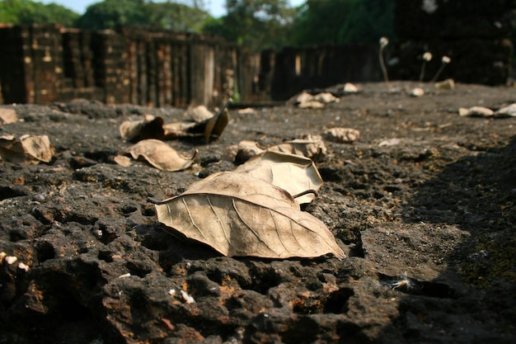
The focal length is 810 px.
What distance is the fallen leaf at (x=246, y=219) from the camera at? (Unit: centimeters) 42.4 cm
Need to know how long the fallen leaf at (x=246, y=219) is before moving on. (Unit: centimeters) 10.0 cm
